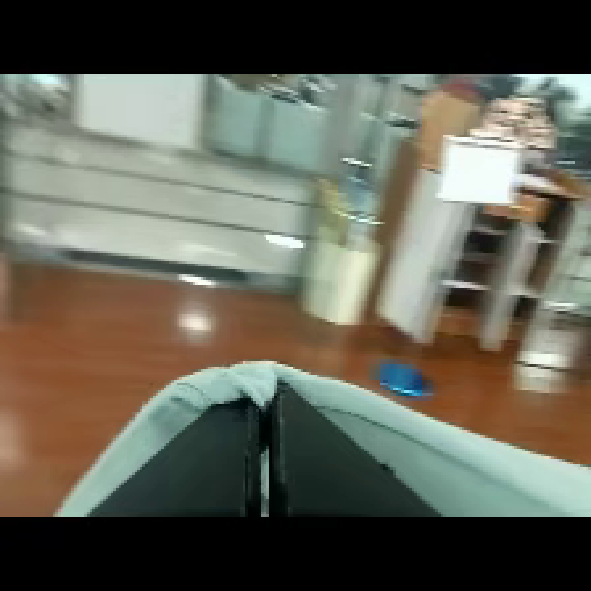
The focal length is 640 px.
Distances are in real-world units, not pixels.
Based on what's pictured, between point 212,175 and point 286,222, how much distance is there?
371 millimetres

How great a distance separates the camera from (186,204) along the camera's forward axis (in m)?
2.590

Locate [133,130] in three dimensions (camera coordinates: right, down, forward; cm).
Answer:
(-53.9, -66.5, 240.4)

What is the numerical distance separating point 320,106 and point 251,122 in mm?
270

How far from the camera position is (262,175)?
101.15 inches

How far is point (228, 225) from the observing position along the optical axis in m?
2.650

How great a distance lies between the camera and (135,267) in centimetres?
267.0

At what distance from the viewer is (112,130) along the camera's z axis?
2.388 meters

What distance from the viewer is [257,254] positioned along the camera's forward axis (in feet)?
8.964

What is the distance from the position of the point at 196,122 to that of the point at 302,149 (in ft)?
1.391

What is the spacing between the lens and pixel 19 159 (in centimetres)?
235.7

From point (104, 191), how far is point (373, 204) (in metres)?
1.084

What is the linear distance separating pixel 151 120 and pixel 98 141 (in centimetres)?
21.6

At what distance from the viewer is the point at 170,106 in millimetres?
2380

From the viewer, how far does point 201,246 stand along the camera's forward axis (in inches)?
105.80

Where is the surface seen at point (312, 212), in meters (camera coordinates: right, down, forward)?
(0.154, -0.389, 2.637)

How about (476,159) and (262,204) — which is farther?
(262,204)

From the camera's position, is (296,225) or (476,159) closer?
(476,159)

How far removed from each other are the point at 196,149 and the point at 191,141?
0.122 ft

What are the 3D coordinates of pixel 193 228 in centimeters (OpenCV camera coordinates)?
(-34.0, -32.3, 264.3)
